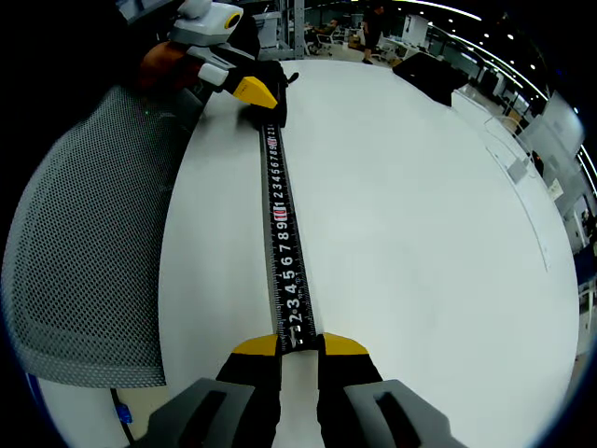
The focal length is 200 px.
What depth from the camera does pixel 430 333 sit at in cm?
12.3

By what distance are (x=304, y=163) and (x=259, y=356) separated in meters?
0.176

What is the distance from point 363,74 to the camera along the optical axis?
0.346 metres

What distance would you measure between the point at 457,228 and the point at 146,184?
35.4 cm

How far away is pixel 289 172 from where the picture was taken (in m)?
0.189

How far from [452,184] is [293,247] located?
0.220 meters

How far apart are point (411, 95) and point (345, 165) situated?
0.336m

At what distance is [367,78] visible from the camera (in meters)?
0.330

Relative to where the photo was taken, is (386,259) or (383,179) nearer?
(386,259)

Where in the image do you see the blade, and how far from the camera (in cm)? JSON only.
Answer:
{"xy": [281, 225], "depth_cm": 14.8}

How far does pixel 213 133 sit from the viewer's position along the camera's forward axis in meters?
0.225

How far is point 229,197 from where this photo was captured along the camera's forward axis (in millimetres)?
177

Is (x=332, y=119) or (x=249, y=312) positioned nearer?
(x=249, y=312)

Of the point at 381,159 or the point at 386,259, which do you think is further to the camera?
the point at 381,159

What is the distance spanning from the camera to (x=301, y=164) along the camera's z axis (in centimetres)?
19.4

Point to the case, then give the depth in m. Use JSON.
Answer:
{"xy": [272, 91], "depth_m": 0.189}

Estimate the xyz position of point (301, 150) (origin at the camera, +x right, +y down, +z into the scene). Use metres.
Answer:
(0.002, -0.094, 0.203)

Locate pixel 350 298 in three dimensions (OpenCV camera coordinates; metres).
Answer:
(0.037, 0.046, 0.139)

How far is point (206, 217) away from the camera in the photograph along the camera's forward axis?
0.551 ft
